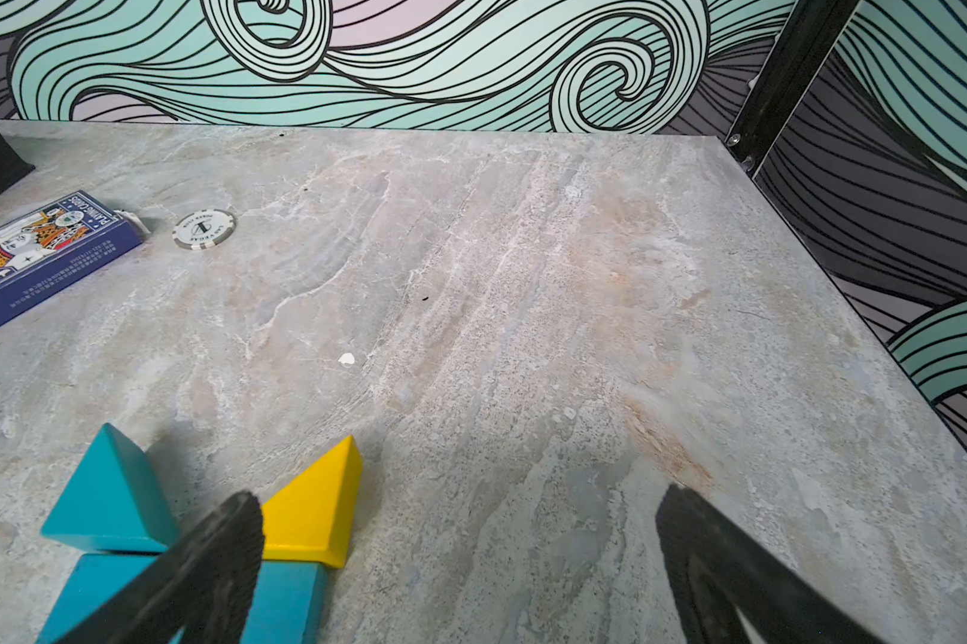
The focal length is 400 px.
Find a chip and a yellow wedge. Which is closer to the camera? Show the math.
Chip: at (203, 228), depth ≈ 29.1 cm
Yellow wedge: at (319, 505), depth ≈ 15.3 cm
Compare the depths: 15.3 < 29.1
Closer to the camera: yellow wedge
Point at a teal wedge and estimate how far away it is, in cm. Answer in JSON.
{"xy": [112, 494], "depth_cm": 15.0}
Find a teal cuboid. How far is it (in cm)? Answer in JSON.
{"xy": [278, 611], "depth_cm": 13.8}
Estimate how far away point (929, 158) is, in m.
0.298
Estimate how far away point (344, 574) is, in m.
0.156
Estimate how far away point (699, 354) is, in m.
0.228
